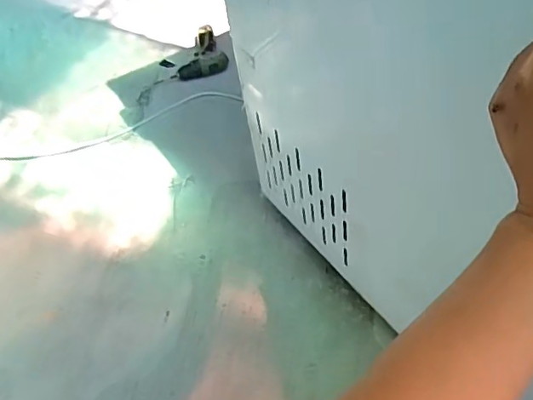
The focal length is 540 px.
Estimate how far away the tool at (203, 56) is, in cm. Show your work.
Edges: (210, 25), (179, 79)
Actual size across the line of sight ≈ 17.1 cm
Size in pixels = √((210 - 179)² + (79 - 25)²) = 62 px
Depth = focal length × actual size / size in pixels = 540 × 17.1 / 62 = 148.9 cm
